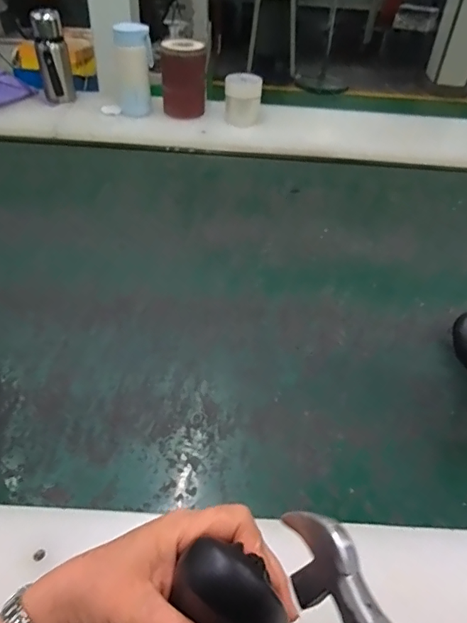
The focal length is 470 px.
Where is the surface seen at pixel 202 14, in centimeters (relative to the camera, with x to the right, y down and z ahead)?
(-12.3, -117.9, 185.0)

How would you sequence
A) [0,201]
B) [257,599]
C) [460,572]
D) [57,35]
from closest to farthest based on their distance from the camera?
1. [257,599]
2. [460,572]
3. [0,201]
4. [57,35]

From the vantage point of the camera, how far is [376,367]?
2.044ft

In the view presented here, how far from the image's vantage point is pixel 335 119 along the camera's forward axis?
118.6 centimetres

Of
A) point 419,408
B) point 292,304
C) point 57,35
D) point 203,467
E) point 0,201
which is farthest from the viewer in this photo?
point 57,35

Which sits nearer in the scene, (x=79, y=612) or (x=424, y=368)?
(x=79, y=612)

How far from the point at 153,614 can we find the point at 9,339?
0.483 metres

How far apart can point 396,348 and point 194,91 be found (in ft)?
2.583

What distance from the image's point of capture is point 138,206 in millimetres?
904

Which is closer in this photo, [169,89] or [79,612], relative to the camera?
[79,612]

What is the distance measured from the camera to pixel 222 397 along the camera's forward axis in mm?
571

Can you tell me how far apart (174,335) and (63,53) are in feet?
2.749

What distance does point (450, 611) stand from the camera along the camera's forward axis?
38.1cm

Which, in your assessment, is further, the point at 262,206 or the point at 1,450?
the point at 262,206

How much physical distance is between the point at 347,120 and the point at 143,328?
851 millimetres

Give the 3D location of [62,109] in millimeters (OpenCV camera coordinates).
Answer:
(-416, -493, 1137)

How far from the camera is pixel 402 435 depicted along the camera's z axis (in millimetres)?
555

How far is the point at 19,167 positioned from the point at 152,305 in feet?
1.635

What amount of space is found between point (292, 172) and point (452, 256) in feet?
1.265

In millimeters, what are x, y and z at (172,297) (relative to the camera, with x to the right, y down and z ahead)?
(-92, -21, 708)

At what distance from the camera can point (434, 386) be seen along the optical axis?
609 millimetres

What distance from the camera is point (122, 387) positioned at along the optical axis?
583mm

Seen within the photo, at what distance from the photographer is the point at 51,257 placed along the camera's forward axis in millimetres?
764
